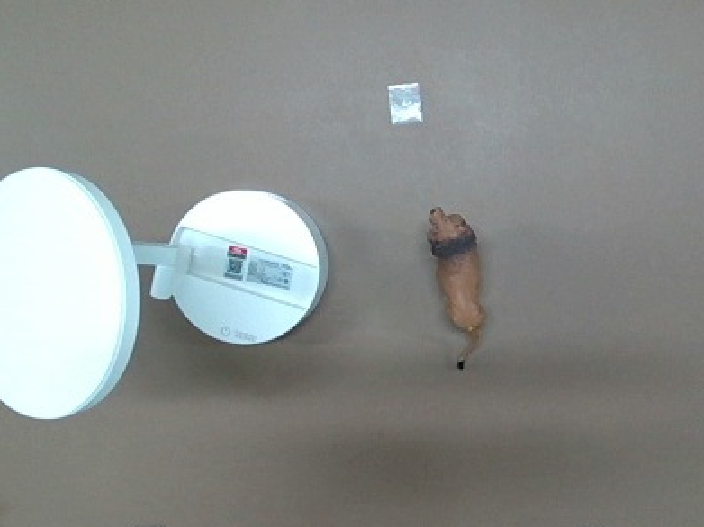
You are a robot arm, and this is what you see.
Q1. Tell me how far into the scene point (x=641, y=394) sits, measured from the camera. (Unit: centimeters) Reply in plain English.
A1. The camera is separated from point (x=641, y=394) by 53.0 centimeters.

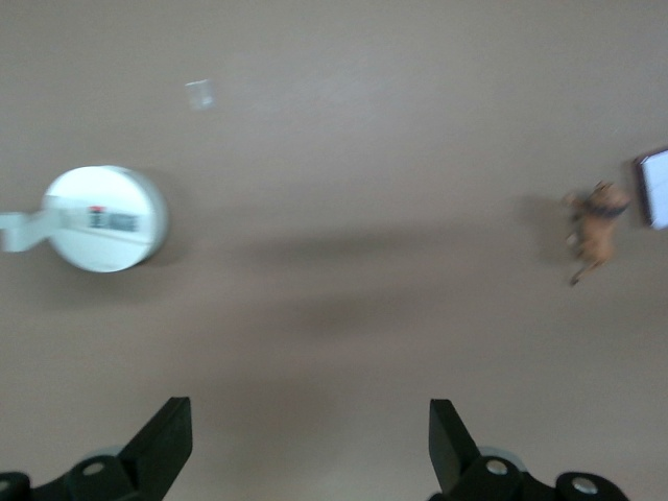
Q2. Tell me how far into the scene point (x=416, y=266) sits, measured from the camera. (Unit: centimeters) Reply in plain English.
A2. The camera is separated from point (x=416, y=266) by 49.1 centimeters.

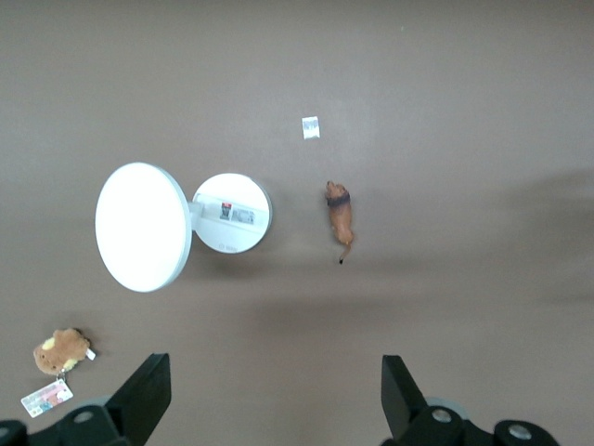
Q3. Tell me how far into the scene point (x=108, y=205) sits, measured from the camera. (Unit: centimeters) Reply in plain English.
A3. The camera is separated from point (x=108, y=205) by 34.0 centimeters.

